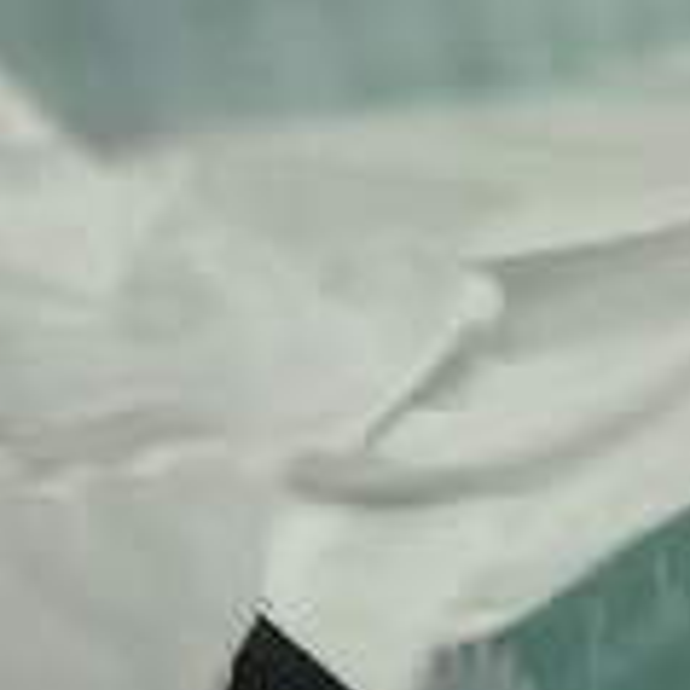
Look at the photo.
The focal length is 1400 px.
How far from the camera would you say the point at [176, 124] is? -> 58.2 centimetres
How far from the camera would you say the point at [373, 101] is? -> 66.0 centimetres
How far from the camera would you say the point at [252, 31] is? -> 62.0 centimetres
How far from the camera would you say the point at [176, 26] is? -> 59.4 centimetres
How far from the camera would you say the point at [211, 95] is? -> 59.7 centimetres
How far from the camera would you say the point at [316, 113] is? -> 63.4 centimetres
